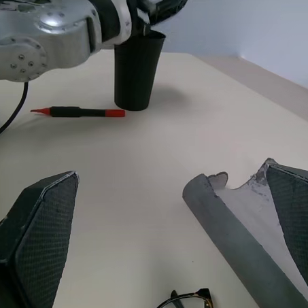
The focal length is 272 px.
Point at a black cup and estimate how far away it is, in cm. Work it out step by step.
Position in the image: (139, 65)
Endpoints: (123, 108), (141, 35)
Size in pixels = √((141 − 123)² + (108 − 35)²) = 75 px
Physical size ≈ 11.5 cm
Distance from the camera = focal length × physical size / size in pixels = 272 × 11.5 / 75 = 41.7 cm
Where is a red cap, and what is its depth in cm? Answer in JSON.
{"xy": [115, 113], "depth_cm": 41.6}
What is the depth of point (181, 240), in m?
0.245
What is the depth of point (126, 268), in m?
0.213
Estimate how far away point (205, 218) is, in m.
0.250
